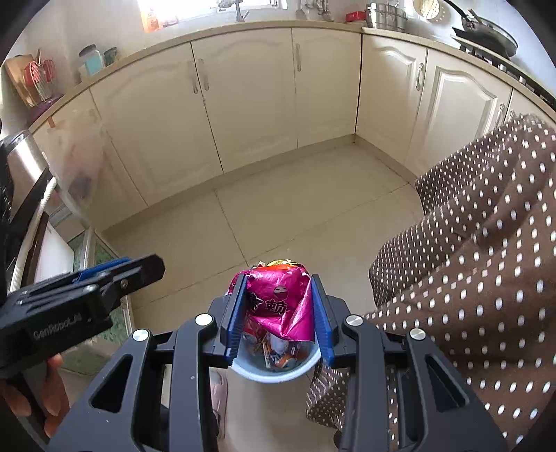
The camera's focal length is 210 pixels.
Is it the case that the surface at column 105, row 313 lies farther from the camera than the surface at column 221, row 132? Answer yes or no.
No.
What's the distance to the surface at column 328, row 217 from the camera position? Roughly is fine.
903 millimeters.
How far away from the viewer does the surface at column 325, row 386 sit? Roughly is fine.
239 millimeters.
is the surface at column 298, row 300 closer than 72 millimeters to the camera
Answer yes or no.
No.
